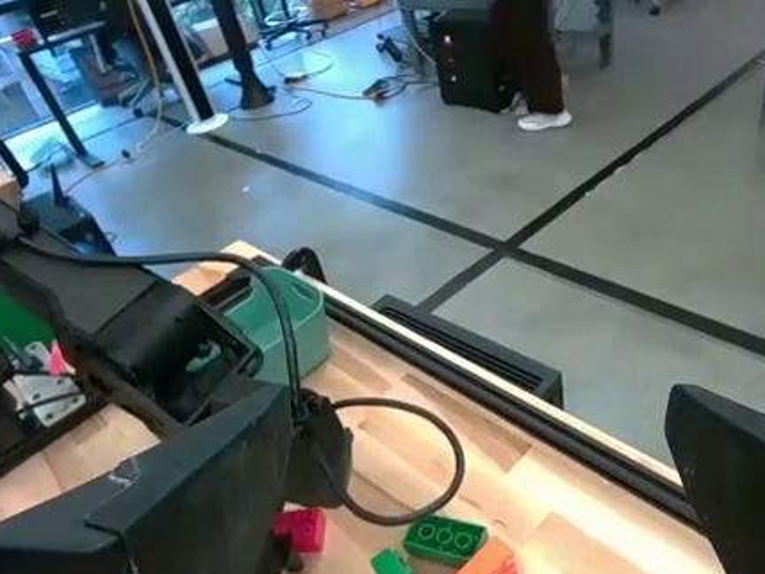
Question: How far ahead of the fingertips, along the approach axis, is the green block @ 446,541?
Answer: 28.1 centimeters

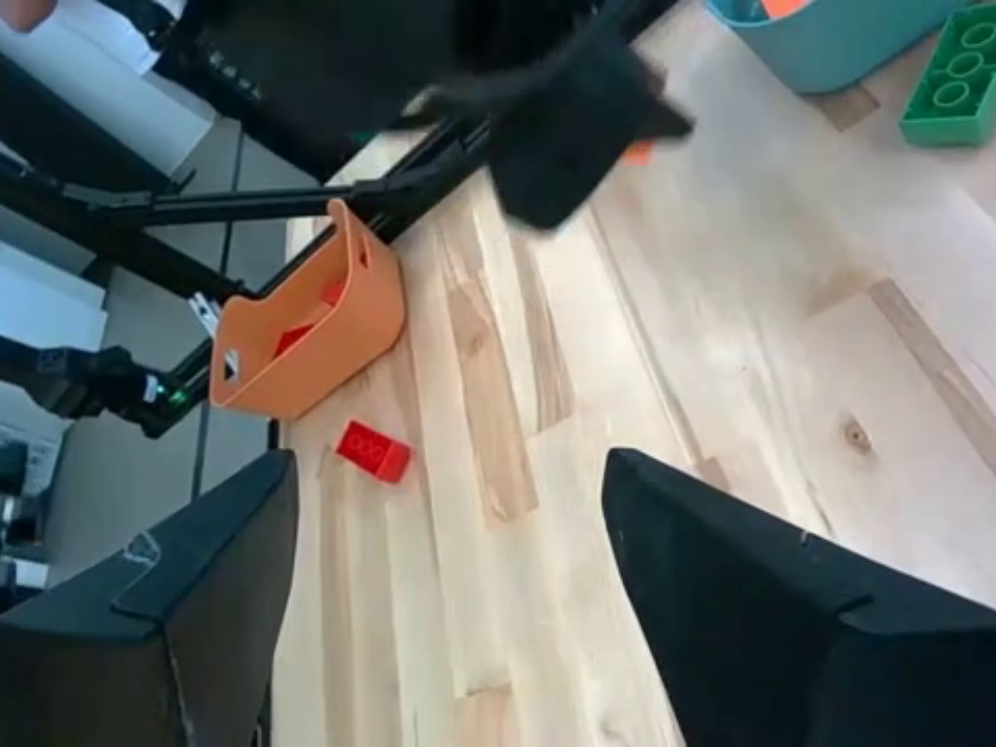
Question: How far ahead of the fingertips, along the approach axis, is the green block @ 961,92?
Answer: 24.7 centimeters

